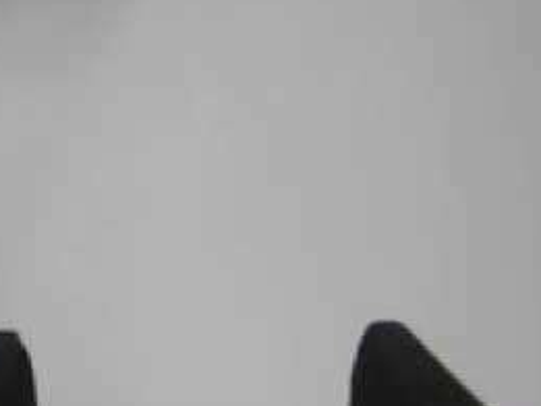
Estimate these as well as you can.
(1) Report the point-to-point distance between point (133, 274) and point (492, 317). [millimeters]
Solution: Approximately 133 millimetres.
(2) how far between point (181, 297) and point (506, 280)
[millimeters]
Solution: 121 millimetres
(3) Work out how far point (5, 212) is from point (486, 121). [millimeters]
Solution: approx 201 millimetres
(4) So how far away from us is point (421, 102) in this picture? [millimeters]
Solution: It's roughly 435 millimetres from the lens.
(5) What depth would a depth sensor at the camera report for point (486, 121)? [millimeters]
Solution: It's roughly 430 millimetres from the lens.
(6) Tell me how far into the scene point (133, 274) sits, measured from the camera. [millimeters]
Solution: It's about 381 millimetres away.
